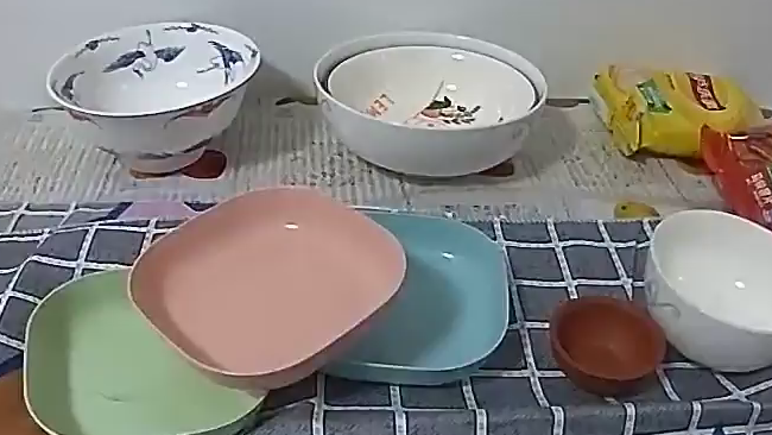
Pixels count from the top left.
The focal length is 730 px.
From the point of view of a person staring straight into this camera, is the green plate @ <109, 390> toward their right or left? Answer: Right
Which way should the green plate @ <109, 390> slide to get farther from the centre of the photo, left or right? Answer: Left
